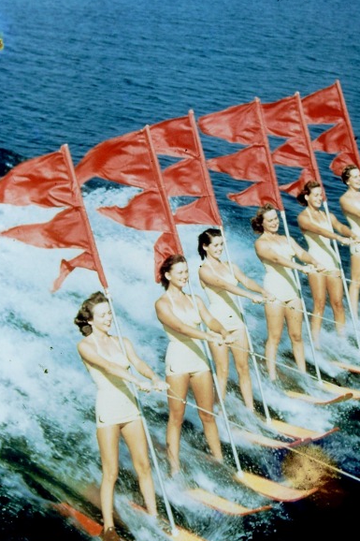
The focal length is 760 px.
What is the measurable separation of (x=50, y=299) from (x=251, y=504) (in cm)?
577

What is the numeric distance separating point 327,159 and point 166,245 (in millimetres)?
13527

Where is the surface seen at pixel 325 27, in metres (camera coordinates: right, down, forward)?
(7.18, -11.94, 37.38)

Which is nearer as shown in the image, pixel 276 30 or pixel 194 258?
pixel 194 258

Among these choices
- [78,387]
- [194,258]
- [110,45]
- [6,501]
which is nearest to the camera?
[6,501]

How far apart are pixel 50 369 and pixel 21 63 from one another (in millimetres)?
21375

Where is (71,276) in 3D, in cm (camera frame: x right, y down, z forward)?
(-195, 11, 1377)

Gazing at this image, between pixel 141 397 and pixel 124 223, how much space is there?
2691 mm

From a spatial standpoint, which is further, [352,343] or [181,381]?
[352,343]

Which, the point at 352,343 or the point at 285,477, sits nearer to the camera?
the point at 285,477

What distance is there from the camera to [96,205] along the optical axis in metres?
17.2

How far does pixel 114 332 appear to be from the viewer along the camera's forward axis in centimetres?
1236

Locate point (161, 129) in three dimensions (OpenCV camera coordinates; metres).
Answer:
(-0.23, -1.77, 9.59)

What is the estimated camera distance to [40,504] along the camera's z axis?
8.24 metres

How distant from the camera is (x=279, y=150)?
38.8 feet

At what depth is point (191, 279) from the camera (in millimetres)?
14155

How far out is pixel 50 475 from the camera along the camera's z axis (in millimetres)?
8668

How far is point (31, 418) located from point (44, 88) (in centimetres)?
1936

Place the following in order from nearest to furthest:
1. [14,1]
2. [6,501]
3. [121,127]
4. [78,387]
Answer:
[6,501], [78,387], [121,127], [14,1]

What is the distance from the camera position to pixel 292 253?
10.2m

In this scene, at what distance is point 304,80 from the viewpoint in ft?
87.8

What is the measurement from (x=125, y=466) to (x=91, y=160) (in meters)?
3.55

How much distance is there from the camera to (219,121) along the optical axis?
423 inches
